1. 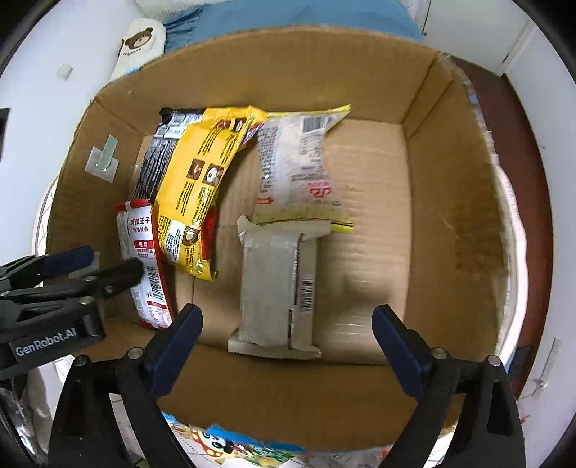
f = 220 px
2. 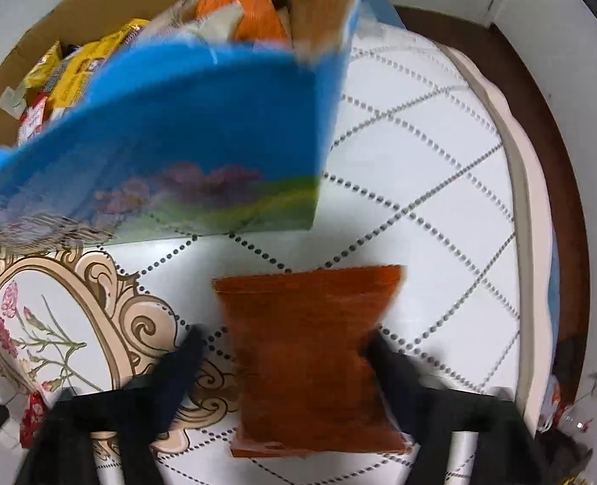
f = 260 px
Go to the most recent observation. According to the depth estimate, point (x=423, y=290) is 0.126 metres from the camera.
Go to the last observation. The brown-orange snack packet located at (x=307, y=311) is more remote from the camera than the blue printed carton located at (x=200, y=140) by 0.044 metres.
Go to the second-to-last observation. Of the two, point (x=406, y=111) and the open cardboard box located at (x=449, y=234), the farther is point (x=406, y=111).
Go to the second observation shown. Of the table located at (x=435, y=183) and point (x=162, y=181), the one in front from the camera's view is point (x=162, y=181).
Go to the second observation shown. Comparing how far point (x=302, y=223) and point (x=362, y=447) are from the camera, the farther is point (x=302, y=223).
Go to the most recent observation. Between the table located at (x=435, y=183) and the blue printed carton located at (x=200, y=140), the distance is 0.134 metres.
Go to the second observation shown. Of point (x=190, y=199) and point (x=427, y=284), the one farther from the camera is point (x=427, y=284).
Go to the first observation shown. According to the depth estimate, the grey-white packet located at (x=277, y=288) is 0.151 metres from the camera.
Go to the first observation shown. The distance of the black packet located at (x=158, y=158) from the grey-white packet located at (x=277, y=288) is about 0.156 metres.
